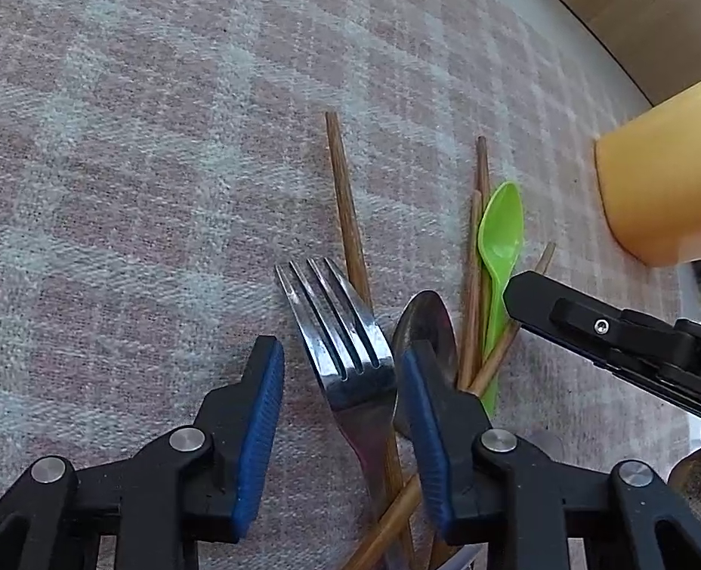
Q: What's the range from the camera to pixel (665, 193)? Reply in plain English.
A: That's 0.251 m.
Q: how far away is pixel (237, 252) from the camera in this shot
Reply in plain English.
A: 0.128 m.
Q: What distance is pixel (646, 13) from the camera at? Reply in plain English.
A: It's roughly 0.379 m from the lens.
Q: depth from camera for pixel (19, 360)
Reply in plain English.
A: Around 0.088 m.
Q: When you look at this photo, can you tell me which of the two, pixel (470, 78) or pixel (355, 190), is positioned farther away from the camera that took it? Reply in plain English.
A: Pixel (470, 78) is farther.
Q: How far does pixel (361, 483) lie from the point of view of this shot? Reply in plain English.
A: I'd estimate 0.138 m.
